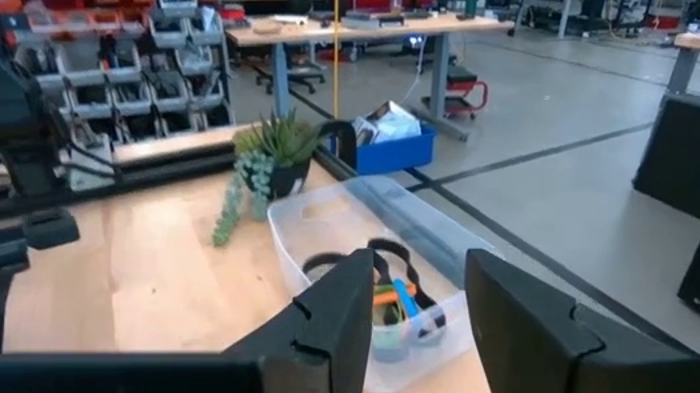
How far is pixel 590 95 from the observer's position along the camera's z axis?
3763mm

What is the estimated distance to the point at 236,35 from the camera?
2184 millimetres

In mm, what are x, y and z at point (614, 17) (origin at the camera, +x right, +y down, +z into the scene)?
(3720, -2518, 5789)

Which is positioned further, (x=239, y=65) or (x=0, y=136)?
(x=239, y=65)

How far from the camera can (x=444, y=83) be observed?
2.974 meters

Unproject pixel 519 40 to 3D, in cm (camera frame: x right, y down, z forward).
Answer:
(233.9, -215.2, 577.7)

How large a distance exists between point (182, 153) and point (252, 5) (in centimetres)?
349.1

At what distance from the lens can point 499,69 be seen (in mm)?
4577

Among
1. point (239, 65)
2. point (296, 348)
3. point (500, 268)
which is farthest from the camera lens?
point (239, 65)

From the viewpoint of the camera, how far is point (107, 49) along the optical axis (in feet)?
6.455

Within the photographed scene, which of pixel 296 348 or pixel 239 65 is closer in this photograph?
pixel 296 348

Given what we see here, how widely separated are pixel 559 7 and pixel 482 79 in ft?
8.914

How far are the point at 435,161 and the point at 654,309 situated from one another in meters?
1.418

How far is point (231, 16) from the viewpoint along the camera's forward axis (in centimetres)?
229.7

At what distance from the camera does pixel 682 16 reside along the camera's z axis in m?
5.725

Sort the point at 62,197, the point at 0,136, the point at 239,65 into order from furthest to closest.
the point at 239,65 → the point at 62,197 → the point at 0,136

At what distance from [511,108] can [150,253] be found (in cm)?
346.0

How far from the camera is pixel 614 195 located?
87.11 inches

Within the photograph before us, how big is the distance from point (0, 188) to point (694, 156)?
250.9cm

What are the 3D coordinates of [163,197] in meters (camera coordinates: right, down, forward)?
(-0.248, 0.002, 0.592)

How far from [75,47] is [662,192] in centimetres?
288.3

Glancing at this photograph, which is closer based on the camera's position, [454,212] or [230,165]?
[230,165]

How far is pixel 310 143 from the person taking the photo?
546 mm
